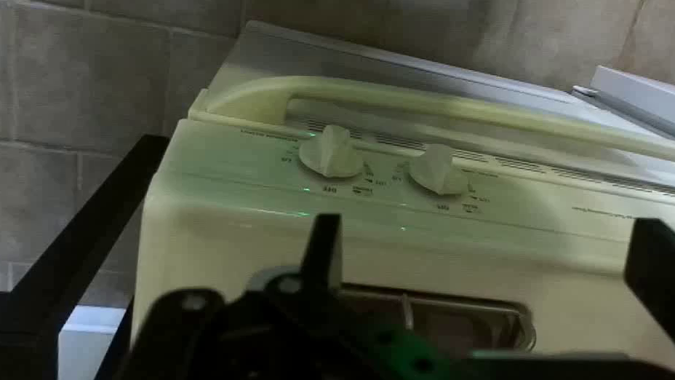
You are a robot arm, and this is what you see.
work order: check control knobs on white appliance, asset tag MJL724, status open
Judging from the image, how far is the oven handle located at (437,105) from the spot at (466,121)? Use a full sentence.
distance from the oven handle located at (437,105) to the spot at (466,121) is roughly 4.5 cm

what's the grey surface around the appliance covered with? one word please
tiles

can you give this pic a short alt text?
gripper near a pale appliance with two knobs

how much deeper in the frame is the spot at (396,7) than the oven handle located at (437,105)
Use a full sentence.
The front-to-back separation from the oven handle located at (437,105) back to the spot at (396,7) is 62.1 cm.

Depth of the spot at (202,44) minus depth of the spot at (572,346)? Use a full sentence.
The spot at (202,44) sits deeper in the scene than the spot at (572,346), by 68.5 cm.

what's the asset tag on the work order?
MJL724

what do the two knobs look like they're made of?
they look like they're made of pale plastic.

